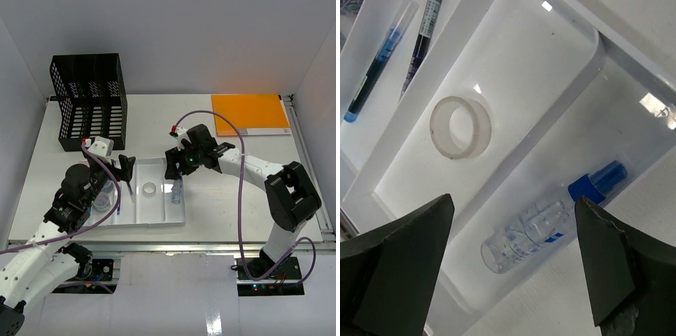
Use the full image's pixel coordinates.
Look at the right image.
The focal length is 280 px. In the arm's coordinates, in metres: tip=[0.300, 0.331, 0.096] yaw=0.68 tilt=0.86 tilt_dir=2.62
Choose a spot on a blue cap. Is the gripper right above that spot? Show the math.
Blue cap: pixel (586, 189)
Going straight down, the gripper lands at: (553, 184)
Offset right in the image ≈ 0.031 m
Offset up in the image ≈ 0.002 m
Image right, in the arm's axes = (cos(yaw), sin(yaw)) = (cos(0.68), sin(0.68)) = (0.778, 0.629)
Image up, in the arm's axes = (-sin(yaw), cos(yaw)) = (-0.629, 0.778)
Move = offset right × image right + offset up × image up = 0.031 × (0.778, 0.629) + 0.002 × (-0.629, 0.778) = (0.023, 0.021) m
New position = tip + move = (0.300, 0.331) + (0.023, 0.021) = (0.323, 0.352) m
Length of the move = √(0.023² + 0.021²) = 0.031 m
Lined up (within 0.02 m)? 0.031 ≥ 0.02, so no
